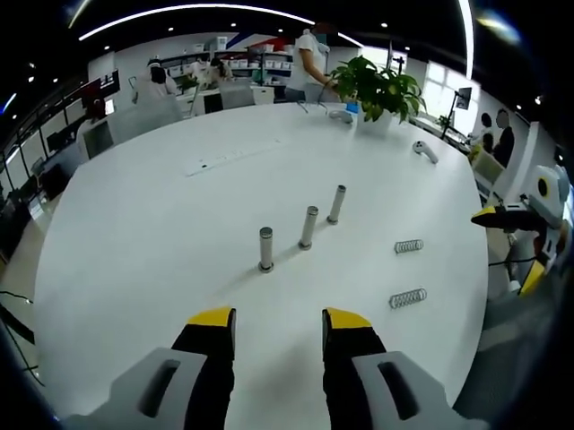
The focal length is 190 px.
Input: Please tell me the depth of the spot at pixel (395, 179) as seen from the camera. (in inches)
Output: Measured from the camera, the spot at pixel (395, 179) is 15.2 inches away.
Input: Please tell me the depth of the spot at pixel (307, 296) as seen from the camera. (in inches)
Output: Measured from the camera, the spot at pixel (307, 296) is 7.3 inches away.
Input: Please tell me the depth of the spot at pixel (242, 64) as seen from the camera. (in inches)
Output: Measured from the camera, the spot at pixel (242, 64) is 153.9 inches away.
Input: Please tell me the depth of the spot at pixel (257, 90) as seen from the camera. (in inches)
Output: Measured from the camera, the spot at pixel (257, 90) is 97.3 inches away.
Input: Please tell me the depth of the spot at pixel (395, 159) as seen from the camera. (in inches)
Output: Measured from the camera, the spot at pixel (395, 159) is 19.1 inches away.
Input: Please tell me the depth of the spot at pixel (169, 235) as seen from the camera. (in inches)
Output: Measured from the camera, the spot at pixel (169, 235) is 9.1 inches away.
